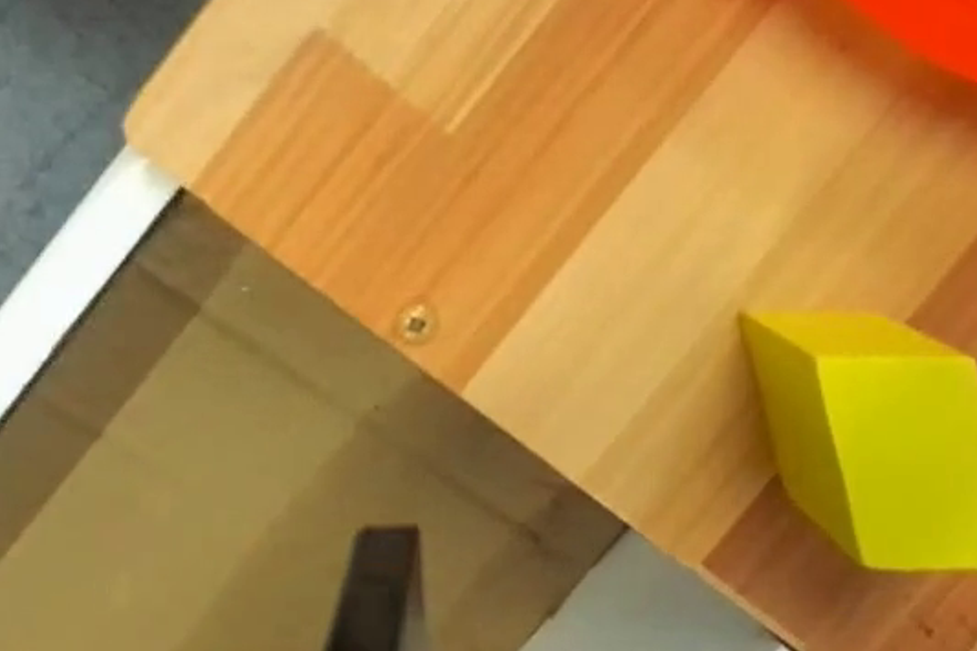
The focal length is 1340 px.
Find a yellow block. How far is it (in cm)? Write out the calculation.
Pixel: (869, 395)
Opposite edges: (853, 315), (905, 568)
Span in the image = √((905 − 853)² + (568 − 315)²) = 258 px
True span ≈ 4.9 cm
Depth = focal length × true span ÷ span in the image = 1340 × 4.9 ÷ 258 = 25.4 cm
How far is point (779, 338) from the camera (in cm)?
24.7
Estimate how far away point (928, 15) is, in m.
0.25
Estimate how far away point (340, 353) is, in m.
0.35
